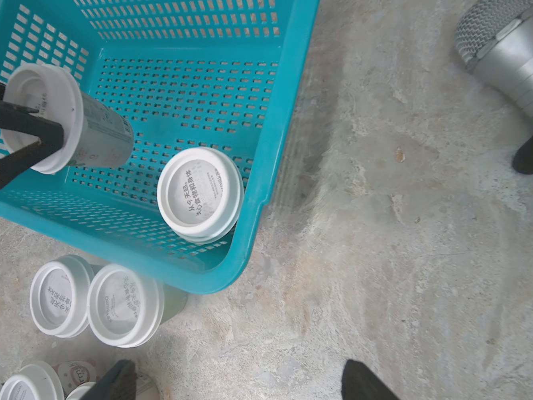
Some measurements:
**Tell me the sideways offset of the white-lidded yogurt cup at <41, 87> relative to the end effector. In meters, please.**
0.148 meters to the left.

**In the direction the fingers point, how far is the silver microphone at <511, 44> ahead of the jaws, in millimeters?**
~152 millimeters.

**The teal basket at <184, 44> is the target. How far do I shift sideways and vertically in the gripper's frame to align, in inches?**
2.7 inches to the left, 4.7 inches up.

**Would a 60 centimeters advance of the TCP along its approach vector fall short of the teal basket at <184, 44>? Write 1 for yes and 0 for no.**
0

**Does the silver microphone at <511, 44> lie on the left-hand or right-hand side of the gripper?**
Right.

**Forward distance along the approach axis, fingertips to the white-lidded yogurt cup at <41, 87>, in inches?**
~6.1 inches.

